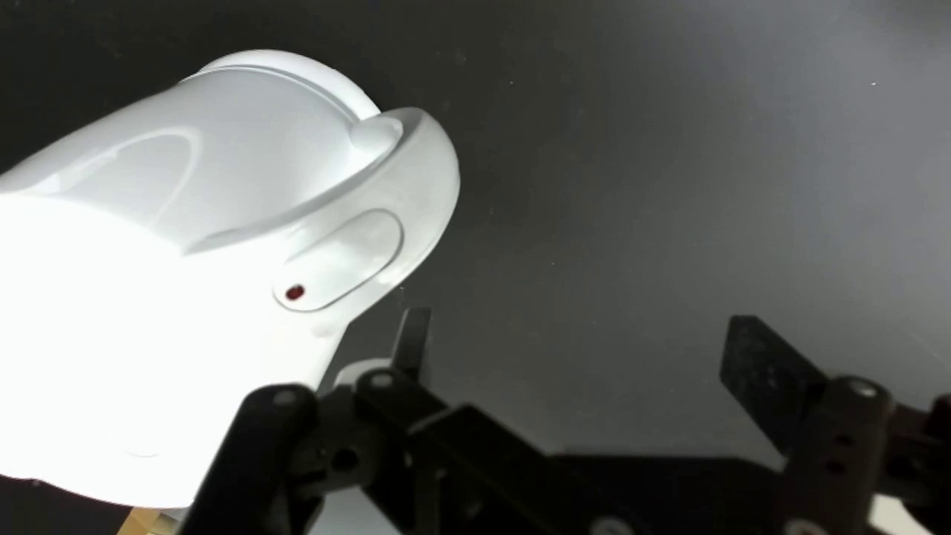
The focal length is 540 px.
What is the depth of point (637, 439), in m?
0.427
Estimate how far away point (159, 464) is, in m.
0.185
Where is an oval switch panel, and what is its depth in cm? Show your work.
Location: (349, 256)
Endpoints: (278, 301), (399, 225)
Apparent size = sqrt((399 - 278)^2 + (301 - 225)^2) = 143 px
Real size: about 4.0 cm
Distance = focal length * real size / apparent size = 540 * 4.0 / 143 = 15.1 cm
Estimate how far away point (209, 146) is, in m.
0.194
